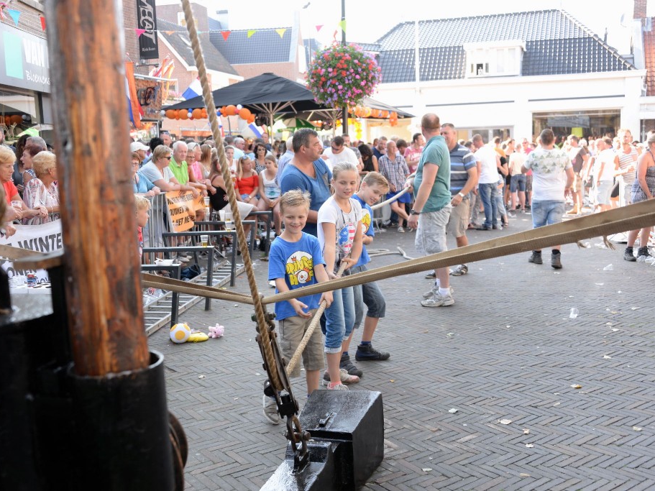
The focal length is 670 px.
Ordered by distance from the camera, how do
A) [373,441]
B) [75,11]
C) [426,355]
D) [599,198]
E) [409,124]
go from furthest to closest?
1. [409,124]
2. [599,198]
3. [426,355]
4. [373,441]
5. [75,11]

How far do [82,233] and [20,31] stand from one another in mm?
12602

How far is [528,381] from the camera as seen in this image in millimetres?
5060

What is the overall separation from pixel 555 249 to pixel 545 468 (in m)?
6.56

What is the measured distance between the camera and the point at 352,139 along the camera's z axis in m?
29.0

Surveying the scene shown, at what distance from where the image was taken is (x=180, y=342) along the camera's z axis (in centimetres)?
626

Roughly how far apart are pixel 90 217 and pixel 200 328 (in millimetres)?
5428

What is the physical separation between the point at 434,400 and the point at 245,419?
1.33 m

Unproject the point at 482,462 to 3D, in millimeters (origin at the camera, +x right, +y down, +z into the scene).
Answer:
(864, 1214, 3747)

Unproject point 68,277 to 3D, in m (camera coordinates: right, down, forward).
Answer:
(-0.56, 0.07, 1.45)

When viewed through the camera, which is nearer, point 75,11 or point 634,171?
point 75,11

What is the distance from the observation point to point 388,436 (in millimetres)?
4152

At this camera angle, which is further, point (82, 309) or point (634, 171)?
point (634, 171)

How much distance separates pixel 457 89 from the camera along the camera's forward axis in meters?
35.6

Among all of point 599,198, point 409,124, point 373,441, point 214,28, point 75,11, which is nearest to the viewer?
point 75,11

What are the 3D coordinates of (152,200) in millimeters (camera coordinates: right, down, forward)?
(-2188, -565, 8410)

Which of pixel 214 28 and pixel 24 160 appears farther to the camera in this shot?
pixel 214 28

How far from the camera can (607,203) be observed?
14636 mm

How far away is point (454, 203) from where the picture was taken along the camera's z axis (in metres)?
8.87

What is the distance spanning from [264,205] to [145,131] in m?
12.5

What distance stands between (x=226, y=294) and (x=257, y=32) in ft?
196

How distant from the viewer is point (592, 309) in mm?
7285

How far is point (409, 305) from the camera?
7.73 m
